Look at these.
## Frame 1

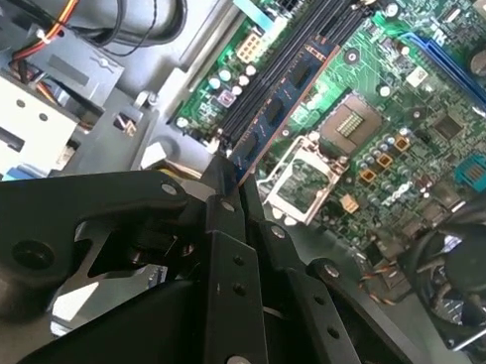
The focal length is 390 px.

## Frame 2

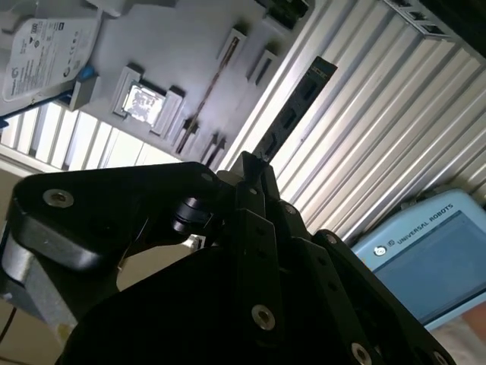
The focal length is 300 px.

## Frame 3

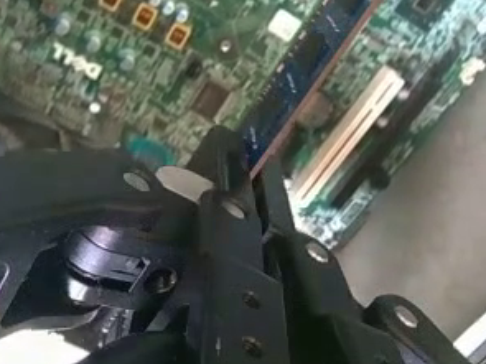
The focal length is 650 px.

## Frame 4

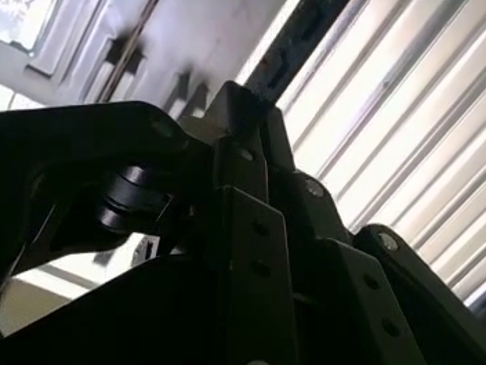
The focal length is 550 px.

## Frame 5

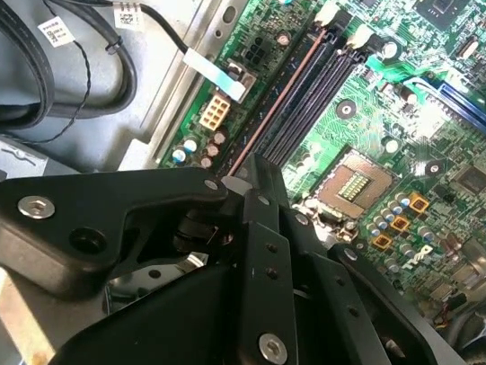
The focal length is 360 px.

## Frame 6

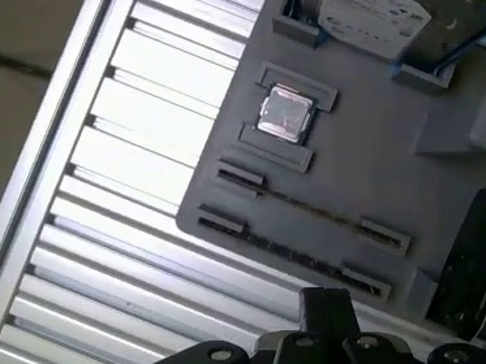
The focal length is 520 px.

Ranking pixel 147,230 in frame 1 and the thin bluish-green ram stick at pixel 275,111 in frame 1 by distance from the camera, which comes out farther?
the thin bluish-green ram stick at pixel 275,111 in frame 1

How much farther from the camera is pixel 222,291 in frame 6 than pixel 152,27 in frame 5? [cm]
18.4 centimetres

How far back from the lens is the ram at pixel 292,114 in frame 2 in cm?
about 14.0 centimetres

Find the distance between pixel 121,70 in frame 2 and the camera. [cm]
about 30.7 centimetres

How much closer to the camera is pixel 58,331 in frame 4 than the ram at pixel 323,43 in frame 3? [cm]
7.3 centimetres

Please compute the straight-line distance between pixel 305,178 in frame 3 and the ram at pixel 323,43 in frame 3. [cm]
about 21.9 centimetres

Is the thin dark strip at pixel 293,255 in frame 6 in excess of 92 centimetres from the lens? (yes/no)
no

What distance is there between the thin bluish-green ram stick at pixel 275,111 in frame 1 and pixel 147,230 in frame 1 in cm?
about 7.1 centimetres

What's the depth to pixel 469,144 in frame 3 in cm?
about 32.8 centimetres

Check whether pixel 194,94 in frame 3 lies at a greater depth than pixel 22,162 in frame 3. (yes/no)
yes

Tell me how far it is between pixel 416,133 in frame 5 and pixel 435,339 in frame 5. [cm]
about 15.9 centimetres

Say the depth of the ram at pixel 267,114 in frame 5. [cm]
about 18.3 centimetres

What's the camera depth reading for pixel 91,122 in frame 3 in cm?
about 34.8 centimetres

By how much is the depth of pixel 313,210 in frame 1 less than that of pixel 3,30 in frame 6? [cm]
82.6 centimetres

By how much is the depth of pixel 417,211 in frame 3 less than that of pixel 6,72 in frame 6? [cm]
83.3 centimetres

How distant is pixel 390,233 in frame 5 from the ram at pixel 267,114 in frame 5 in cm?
about 14.1 centimetres

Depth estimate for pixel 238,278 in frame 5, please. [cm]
about 7.9 centimetres

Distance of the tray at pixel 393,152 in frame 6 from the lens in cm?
about 36.6 centimetres

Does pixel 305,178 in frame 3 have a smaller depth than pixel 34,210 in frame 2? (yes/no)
no

